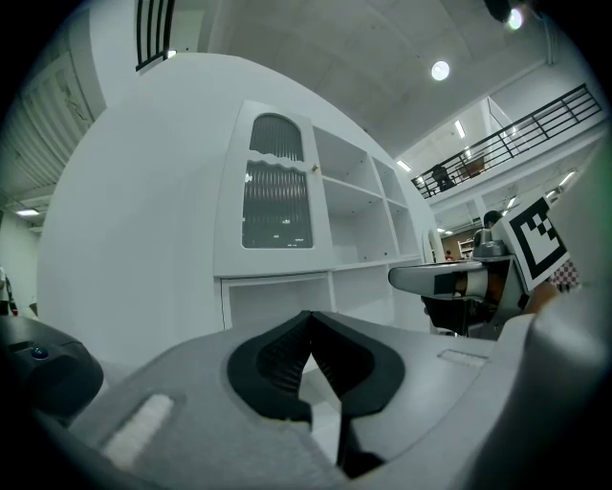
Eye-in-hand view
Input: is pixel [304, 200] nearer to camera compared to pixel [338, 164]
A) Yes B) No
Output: A
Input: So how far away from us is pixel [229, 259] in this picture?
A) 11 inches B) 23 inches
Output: A
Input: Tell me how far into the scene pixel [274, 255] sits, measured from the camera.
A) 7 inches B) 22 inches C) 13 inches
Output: C
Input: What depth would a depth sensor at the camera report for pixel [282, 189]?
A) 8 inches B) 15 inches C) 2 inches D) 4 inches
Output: B
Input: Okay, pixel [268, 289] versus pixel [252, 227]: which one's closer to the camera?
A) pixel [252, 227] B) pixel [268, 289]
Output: A
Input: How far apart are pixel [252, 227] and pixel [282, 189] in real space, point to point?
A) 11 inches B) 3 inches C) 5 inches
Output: C
